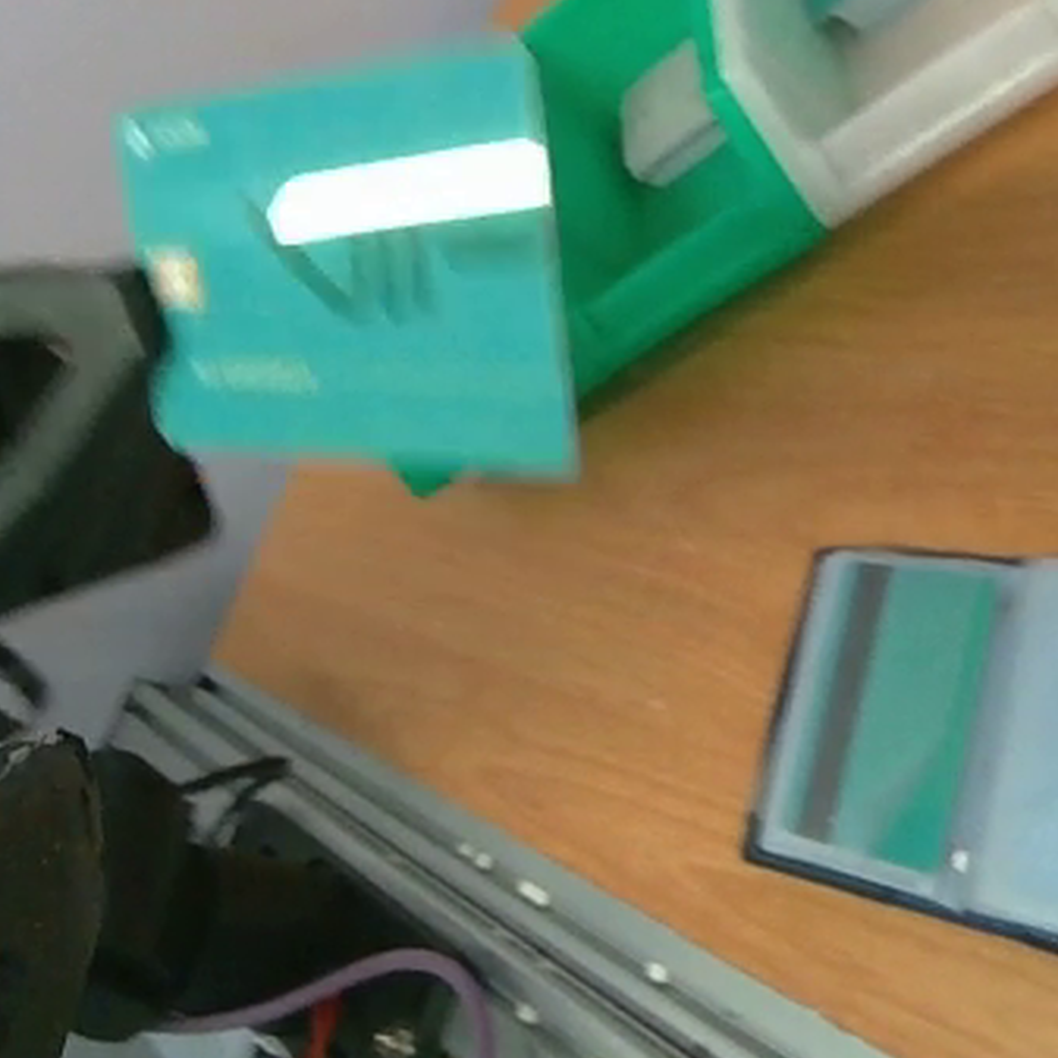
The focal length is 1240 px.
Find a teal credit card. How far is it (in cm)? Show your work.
Position in the image: (343, 240)
Endpoints: (323, 80), (374, 459)
Span in the image = sqrt((374 - 323)^2 + (459 - 80)^2) = 382 px
Real span ≈ 5.2 cm
Distance = focal length * real span / span in the image = 1240 * 5.2 / 382 = 16.9 cm
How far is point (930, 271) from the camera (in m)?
0.443
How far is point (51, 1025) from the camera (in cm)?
8.8
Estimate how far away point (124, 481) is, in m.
0.214
